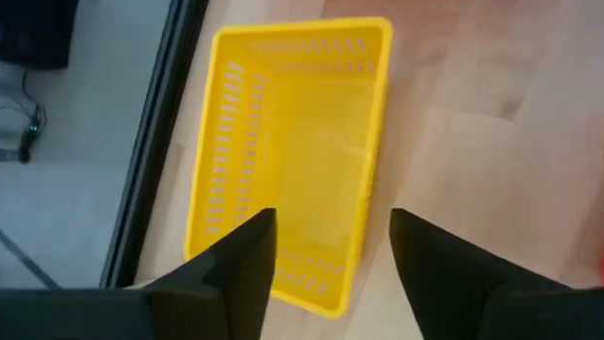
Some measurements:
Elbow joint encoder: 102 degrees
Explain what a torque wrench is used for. It tightens a bolt or nut to a set torque.
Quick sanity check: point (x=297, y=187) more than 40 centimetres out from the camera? No.
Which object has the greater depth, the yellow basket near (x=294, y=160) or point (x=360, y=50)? The yellow basket near (x=294, y=160).
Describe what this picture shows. A black two-fingered gripper is above a light wooden surface with a slotted yellow plastic basket on it, and a dark edge and a grey area are on the left.
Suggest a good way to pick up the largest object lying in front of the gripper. Pinch it by the rim
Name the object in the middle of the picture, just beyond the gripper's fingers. A yellow plastic basket
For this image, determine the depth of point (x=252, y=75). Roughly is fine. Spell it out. Twenty-two centimetres.
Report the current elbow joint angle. 102 degrees
